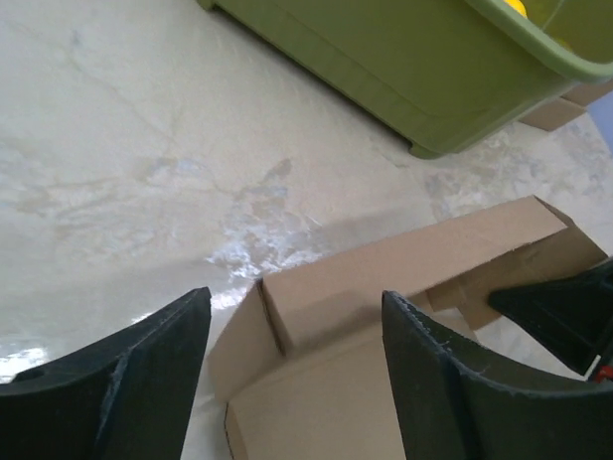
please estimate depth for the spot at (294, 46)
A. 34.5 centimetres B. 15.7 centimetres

A

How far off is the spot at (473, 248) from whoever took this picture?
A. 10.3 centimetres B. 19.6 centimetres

B

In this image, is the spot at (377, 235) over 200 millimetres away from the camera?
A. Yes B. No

A

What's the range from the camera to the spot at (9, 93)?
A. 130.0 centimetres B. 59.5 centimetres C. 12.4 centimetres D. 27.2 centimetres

D

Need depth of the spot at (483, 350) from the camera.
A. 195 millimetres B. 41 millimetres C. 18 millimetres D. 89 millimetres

D

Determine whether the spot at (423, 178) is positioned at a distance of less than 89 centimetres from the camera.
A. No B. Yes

B

